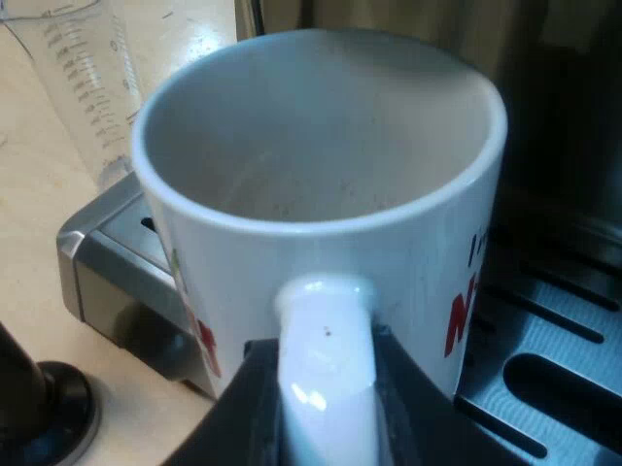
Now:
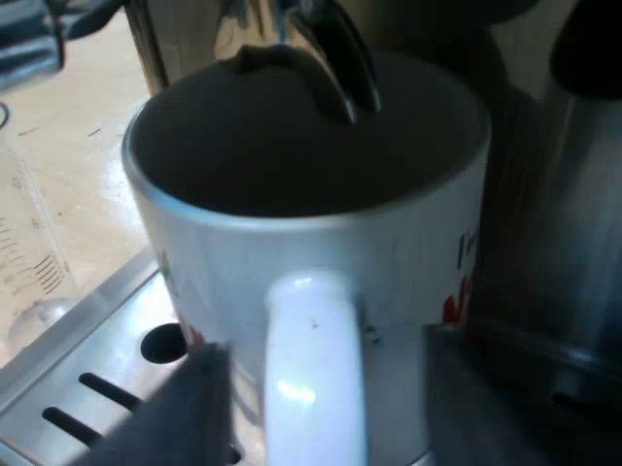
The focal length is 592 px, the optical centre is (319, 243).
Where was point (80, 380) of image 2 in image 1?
hidden
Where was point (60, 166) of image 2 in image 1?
[137, 44]
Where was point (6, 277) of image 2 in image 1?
[98, 130]
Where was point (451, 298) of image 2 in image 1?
on the gripper
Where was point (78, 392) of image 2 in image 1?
hidden
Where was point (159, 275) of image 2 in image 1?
hidden
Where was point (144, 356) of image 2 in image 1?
hidden
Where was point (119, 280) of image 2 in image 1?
hidden
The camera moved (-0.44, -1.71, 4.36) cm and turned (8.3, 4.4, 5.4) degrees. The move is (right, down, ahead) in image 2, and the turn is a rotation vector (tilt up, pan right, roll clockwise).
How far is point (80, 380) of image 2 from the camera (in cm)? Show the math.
Same point in image 1: hidden, so can't triangulate
Estimated depth ≈ 20.2 cm
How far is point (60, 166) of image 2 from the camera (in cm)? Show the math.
Same point in image 1: (137, 44)
Lens distortion: small
With the camera's turn undone = (137, 44) rotated by (-8.3, -4.4, -5.4) degrees = (79, 151)
Shift in x = 79 - 60 = 19 px
Pixels from centre = 79 - 319 = -240 px
Depth = (focal length × move right - pixels from centre × move ahead) / shift = (592 × (-0.44) - (-240) × 4.36) / 19 = (-260.48 - (-1046.4)) / 19 = 785.92 / 19 = 41.4 cm
